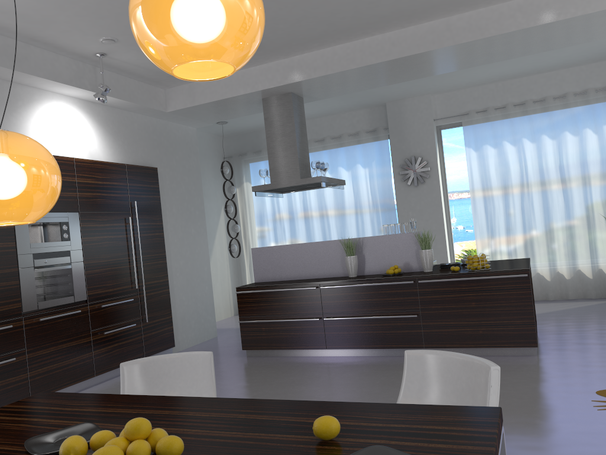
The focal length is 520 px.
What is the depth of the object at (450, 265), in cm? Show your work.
Opposite edges: (439, 266), (462, 264)
Real size ≈ 25.9 cm
Size in pixels = √((462 − 439)² + (266 − 264)²) = 23 px
Depth = focal length × real size ÷ size in pixels = 520 × 25.9 ÷ 23 = 585.6 cm
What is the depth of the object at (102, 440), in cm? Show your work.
Opposite edges: (90, 448), (113, 432)
Real size ≈ 8.8 cm
Size in pixels = √((113 − 90)² + (448 − 432)²) = 28 px
Depth = focal length × real size ÷ size in pixels = 520 × 8.8 ÷ 28 = 163.4 cm
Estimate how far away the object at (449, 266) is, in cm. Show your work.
Opposite edges: (439, 266), (461, 265)
Real size ≈ 24.4 cm
Size in pixels = √((461 − 439)² + (266 − 265)²) = 22 px
Depth = focal length × real size ÷ size in pixels = 520 × 24.4 ÷ 22 = 576.7 cm
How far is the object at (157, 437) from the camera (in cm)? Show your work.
Opposite edges: (166, 431), (151, 450)
Real size ≈ 7.3 cm
Size in pixels = √((166 − 151)² + (450 − 431)²) = 24 px
Depth = focal length × real size ÷ size in pixels = 520 × 7.3 ÷ 24 = 158.2 cm
